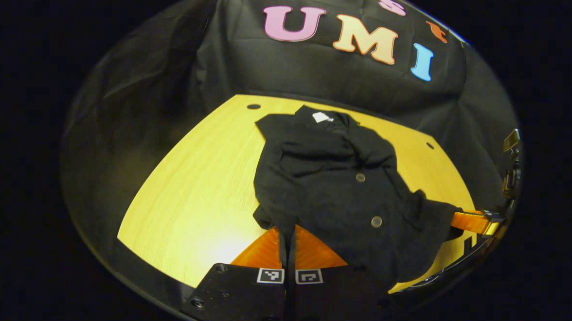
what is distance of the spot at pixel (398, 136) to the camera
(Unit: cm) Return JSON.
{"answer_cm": 50.2}
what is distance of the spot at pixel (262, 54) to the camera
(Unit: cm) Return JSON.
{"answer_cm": 60.4}
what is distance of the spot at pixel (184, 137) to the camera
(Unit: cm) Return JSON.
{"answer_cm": 35.9}
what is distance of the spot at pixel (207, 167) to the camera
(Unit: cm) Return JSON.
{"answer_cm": 28.8}
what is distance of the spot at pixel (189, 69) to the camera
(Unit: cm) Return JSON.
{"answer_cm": 57.0}
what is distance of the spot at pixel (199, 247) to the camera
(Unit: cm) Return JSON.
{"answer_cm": 16.4}
